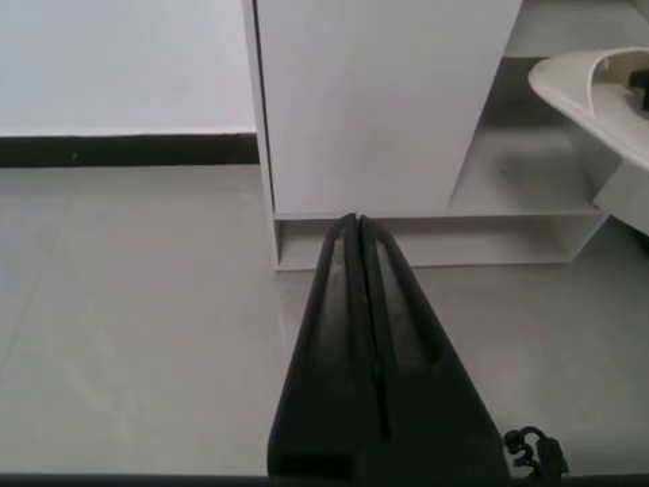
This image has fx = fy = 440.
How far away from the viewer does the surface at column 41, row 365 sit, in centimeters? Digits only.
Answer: 58.1
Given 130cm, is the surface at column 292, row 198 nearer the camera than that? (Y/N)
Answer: Y
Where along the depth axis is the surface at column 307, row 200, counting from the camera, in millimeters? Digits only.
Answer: 562
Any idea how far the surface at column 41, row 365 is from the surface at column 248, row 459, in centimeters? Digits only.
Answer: 30.8
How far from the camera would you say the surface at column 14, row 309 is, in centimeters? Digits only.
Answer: 62.7
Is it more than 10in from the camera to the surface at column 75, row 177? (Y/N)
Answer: Y
